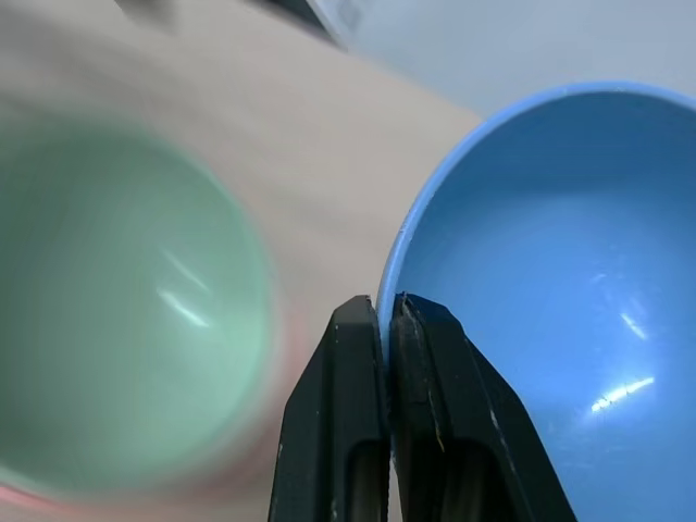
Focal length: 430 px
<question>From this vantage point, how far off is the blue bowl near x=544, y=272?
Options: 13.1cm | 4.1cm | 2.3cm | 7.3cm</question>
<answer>13.1cm</answer>
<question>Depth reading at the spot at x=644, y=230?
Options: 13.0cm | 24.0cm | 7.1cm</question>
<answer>13.0cm</answer>
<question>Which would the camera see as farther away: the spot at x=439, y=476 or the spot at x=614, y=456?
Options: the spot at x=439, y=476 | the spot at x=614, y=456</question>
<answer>the spot at x=614, y=456</answer>
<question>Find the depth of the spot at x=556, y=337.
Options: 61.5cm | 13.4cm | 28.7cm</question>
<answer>13.4cm</answer>
